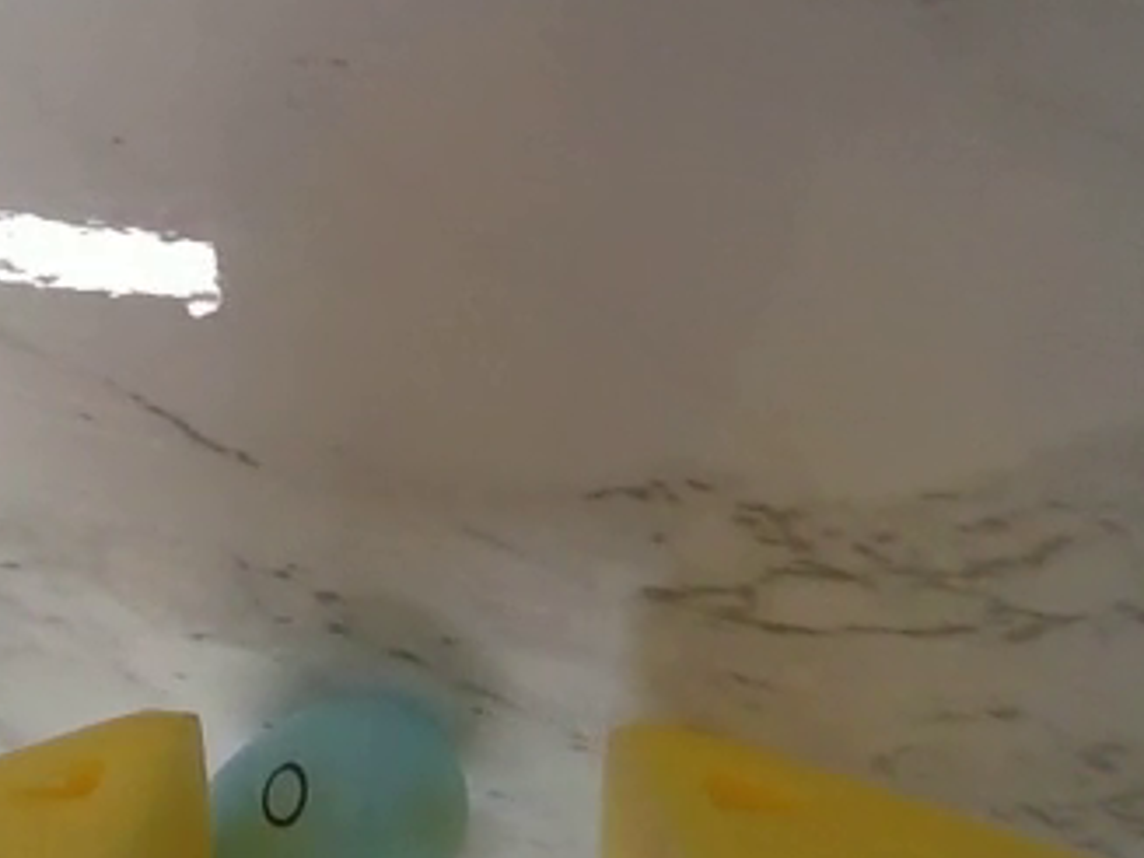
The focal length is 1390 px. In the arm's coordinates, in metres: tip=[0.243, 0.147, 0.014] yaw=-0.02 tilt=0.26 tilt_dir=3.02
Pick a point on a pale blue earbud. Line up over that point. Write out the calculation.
Pale blue earbud: at (330, 821)
Going straight down, the gripper lands at: (418, 740)
Offset right in the image ≈ -0.005 m
Offset up in the image ≈ -0.004 m
Image right, in the arm's axes = (cos(yaw), sin(yaw)) = (cos(-0.02), sin(-0.02)) = (1.000, -0.020)
Image up, in the arm's axes = (-sin(yaw), cos(yaw)) = (0.020, 1.000)
Move = offset right × image right + offset up × image up = -0.005 × (1.000, -0.020) + (-0.004) × (0.020, 1.000) = (-0.005, -0.004) m
Goal = tip + move = (0.243, 0.147) + (-0.005, -0.004) = (0.238, 0.143) m
Length of the move = √((-0.005)² + (-0.004)²) = 0.006 m
Lined up before the move (within 0.02 m)? 0.006 < 0.02, so yes
